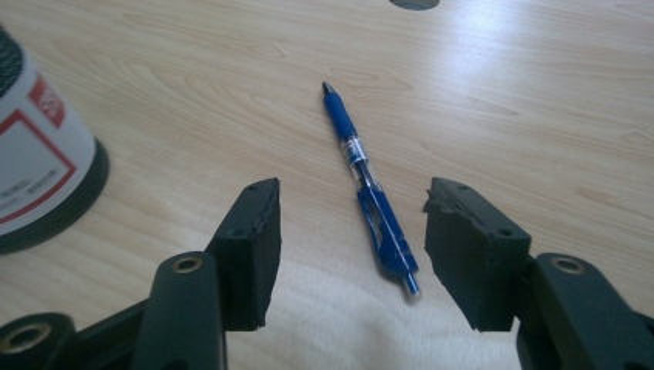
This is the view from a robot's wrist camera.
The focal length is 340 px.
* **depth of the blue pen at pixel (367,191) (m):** 0.179
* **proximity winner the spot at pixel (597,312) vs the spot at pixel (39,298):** spot at pixel (597,312)
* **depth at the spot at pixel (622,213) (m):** 0.182
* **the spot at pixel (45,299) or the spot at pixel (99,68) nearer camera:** spot at pixel (45,299)
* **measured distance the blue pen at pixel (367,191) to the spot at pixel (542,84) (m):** 0.169
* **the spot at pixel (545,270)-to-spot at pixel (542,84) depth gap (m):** 0.180
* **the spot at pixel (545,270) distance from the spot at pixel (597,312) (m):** 0.011
